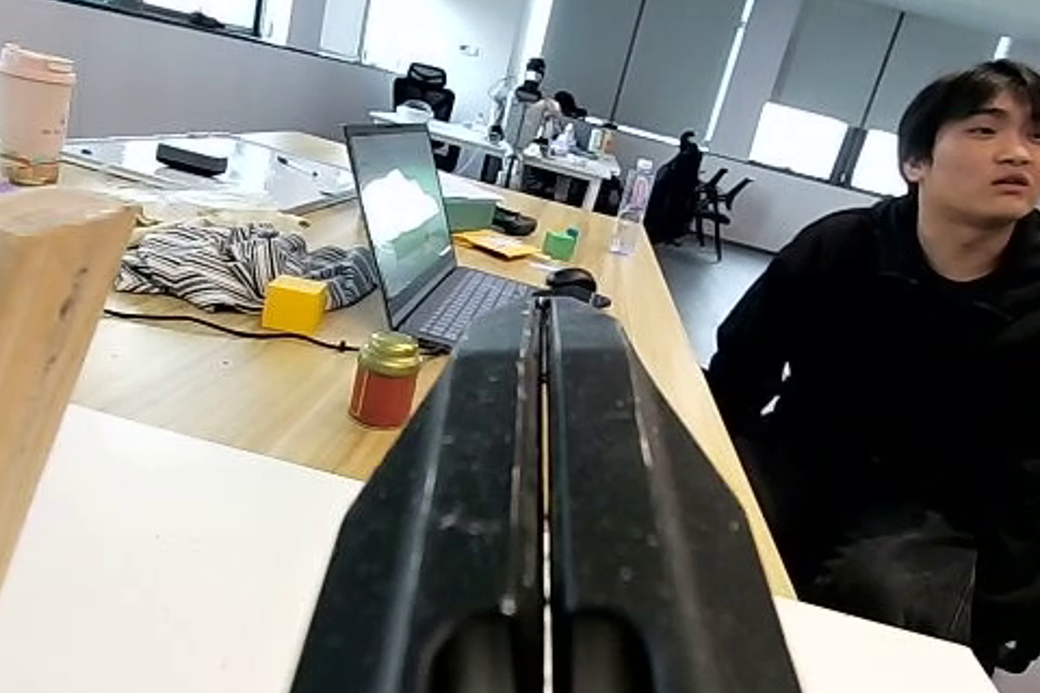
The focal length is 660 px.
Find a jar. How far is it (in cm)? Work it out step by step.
Location: (386, 362)
Edges: (376, 425), (395, 331)
Size in the image = √((395 − 376)² + (425 − 331)²) = 96 px
Real size ≈ 8.2 cm
Depth = focal length × real size ÷ size in the image = 660 × 8.2 ÷ 96 = 56.4 cm
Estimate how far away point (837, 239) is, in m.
1.029
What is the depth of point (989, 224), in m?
0.898
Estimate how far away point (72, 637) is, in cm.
30.6
